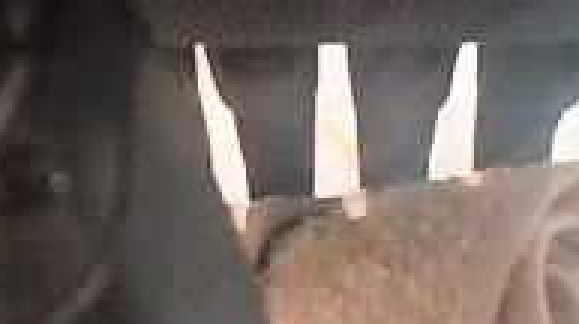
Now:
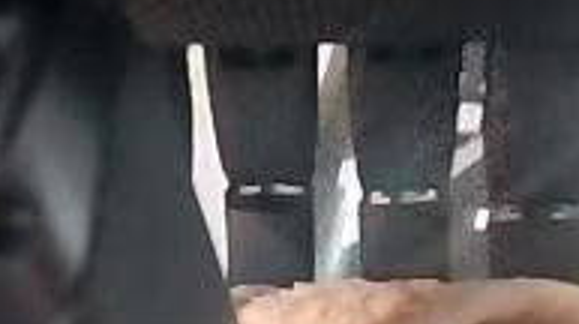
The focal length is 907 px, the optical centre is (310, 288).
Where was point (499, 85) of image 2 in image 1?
on the gripper
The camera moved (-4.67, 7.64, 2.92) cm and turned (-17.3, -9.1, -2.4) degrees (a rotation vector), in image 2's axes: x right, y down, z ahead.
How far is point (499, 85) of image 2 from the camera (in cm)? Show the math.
Match in image 1: it moves with the camera, so can't triangulate
Depth ≈ 11.0 cm
